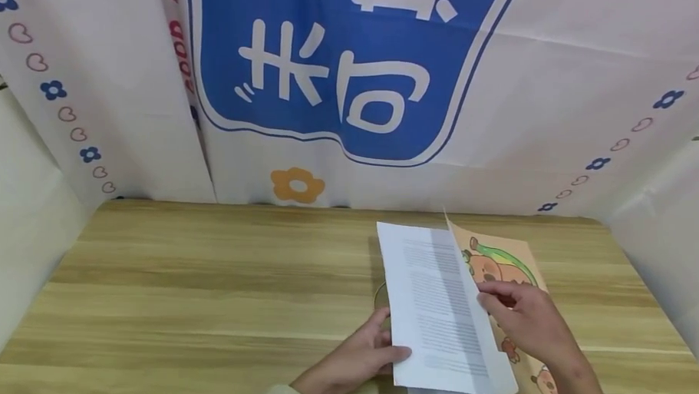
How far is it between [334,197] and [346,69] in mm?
316

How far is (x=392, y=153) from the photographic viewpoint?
59.5cm

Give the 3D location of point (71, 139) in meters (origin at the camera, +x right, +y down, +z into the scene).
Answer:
(-0.468, -0.109, 0.599)

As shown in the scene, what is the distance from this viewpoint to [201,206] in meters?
0.714

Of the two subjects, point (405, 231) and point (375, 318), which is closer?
point (375, 318)

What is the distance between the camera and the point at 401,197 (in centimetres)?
71.0

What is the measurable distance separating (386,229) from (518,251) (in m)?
0.251

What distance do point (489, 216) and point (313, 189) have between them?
35.4 cm

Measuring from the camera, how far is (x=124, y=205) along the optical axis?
2.304ft

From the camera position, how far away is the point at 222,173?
0.667 m

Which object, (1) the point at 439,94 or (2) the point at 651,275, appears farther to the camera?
(2) the point at 651,275

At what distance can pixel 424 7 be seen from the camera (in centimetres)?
44.6

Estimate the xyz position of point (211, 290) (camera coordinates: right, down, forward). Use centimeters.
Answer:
(-22.0, 16.5, 56.9)

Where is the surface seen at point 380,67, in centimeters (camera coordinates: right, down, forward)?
(3.9, -18.4, 48.4)

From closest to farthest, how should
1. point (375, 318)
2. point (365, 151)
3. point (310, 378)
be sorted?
point (310, 378), point (375, 318), point (365, 151)

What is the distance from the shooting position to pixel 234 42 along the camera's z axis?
0.504 meters

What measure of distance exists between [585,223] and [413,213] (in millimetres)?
345

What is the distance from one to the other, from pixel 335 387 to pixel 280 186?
15.83 inches

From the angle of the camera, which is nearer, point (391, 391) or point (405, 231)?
point (391, 391)

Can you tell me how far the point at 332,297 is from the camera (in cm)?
58.1

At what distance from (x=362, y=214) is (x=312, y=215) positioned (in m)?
0.101

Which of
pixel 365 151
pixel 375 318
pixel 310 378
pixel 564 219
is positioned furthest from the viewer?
pixel 564 219

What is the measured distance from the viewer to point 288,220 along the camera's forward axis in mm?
707
